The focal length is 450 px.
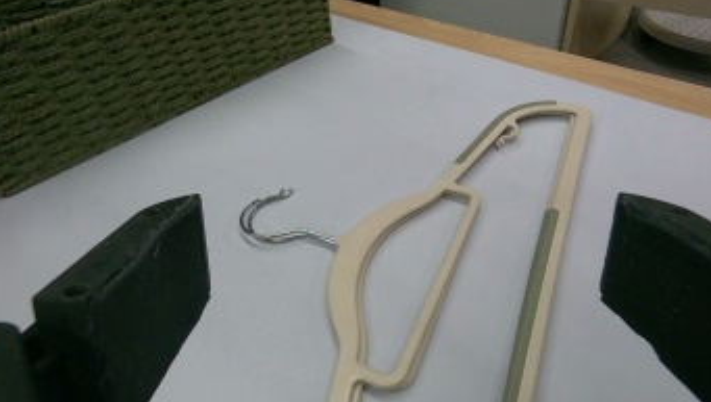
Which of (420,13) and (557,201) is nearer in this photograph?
(557,201)

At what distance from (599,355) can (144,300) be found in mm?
227

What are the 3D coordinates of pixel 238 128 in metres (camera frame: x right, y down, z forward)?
(-0.108, -0.068, 0.421)

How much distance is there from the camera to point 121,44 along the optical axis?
38.4 centimetres

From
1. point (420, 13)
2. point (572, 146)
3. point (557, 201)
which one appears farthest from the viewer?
point (420, 13)

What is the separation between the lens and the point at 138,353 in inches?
2.81

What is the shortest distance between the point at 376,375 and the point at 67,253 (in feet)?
0.781

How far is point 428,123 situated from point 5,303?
0.333 metres

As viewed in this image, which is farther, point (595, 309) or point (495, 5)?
point (495, 5)

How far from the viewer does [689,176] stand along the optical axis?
12.29 inches

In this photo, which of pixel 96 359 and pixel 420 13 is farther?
pixel 420 13

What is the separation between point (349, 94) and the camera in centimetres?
44.7

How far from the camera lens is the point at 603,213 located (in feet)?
0.969

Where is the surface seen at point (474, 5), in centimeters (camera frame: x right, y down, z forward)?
(41.0, -67.7, 152.8)

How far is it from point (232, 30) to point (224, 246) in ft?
0.807

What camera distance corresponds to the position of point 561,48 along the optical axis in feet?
4.716

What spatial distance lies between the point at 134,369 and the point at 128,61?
0.392m

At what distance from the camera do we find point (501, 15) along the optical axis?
4.885 feet

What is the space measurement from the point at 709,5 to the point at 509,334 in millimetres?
1363

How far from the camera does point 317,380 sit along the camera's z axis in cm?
23.4

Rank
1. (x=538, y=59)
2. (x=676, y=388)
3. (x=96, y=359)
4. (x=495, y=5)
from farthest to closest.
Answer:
(x=495, y=5), (x=538, y=59), (x=676, y=388), (x=96, y=359)

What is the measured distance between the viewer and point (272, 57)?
1.612 ft

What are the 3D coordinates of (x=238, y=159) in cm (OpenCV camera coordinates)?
(-9.9, -3.6, 38.6)
